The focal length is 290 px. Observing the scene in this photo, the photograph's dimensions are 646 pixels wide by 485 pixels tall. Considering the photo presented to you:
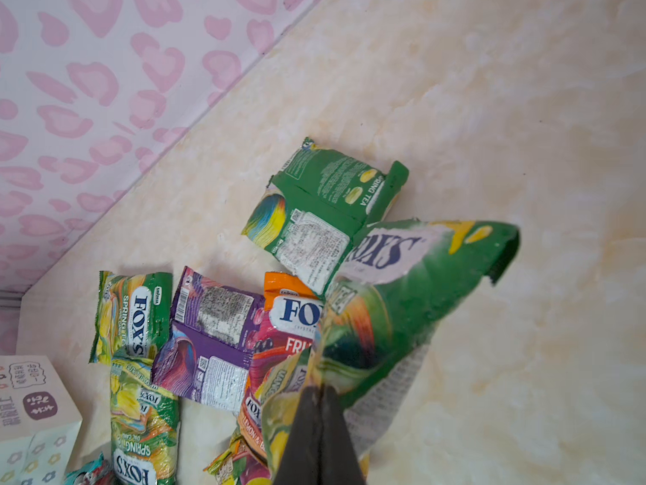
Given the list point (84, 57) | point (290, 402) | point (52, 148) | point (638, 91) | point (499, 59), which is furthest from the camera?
point (52, 148)

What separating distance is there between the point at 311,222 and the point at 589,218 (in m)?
0.214

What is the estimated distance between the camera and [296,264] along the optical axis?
0.276 meters

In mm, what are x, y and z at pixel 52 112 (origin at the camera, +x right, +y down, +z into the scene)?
(-410, -185, 421)

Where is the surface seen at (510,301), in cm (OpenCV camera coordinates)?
(14.0, 4.1, 21.9)

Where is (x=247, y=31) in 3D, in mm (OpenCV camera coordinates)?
(-114, -297, 427)

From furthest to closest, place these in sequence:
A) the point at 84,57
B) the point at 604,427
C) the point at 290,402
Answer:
the point at 84,57 > the point at 604,427 > the point at 290,402

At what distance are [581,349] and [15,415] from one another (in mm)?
606

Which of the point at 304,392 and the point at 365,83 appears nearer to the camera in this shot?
the point at 304,392

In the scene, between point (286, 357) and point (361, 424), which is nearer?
point (361, 424)

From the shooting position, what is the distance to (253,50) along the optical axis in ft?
1.482

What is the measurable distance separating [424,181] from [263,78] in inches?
11.42

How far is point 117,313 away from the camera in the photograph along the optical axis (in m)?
0.410

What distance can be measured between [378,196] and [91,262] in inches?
23.01

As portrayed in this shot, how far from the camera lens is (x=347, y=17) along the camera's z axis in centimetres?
36.3

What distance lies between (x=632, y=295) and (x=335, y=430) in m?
0.228

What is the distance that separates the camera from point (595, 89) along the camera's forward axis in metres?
0.222

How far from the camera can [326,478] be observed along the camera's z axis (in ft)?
0.199

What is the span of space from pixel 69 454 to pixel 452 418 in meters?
0.495

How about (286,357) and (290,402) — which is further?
(286,357)

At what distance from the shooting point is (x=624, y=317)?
0.618 ft

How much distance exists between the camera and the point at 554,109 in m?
0.232

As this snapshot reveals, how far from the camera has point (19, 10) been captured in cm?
32.6
